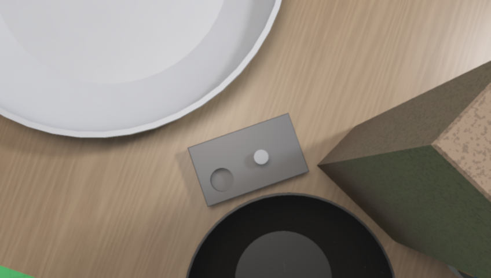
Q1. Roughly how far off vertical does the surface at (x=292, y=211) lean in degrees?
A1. ~37 deg.

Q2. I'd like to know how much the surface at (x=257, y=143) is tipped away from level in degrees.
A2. ~0 deg.

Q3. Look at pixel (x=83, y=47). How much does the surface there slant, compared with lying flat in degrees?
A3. ~0 deg.

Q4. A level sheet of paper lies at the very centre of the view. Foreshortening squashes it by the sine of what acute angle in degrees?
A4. ~86 deg.

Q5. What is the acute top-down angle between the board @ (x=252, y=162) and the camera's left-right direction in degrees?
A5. ~19 deg.

